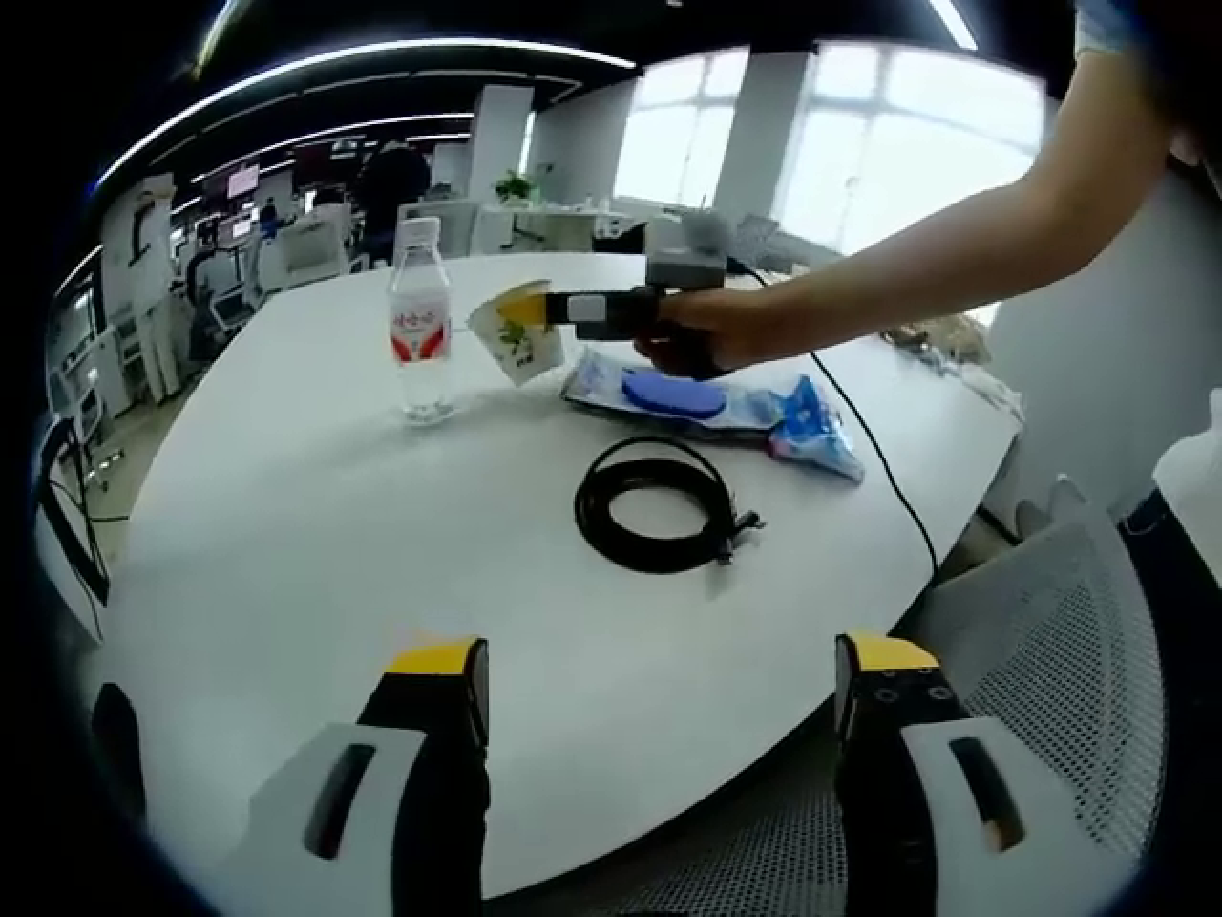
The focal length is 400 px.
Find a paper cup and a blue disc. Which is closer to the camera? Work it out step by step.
Paper cup: pixel (524, 352), depth ≈ 33.0 cm
Blue disc: pixel (659, 392), depth ≈ 40.5 cm
Compare the depths: 33.0 < 40.5
Answer: paper cup
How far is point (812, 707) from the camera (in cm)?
18.4
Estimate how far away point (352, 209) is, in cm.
162.2
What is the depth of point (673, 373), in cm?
35.7
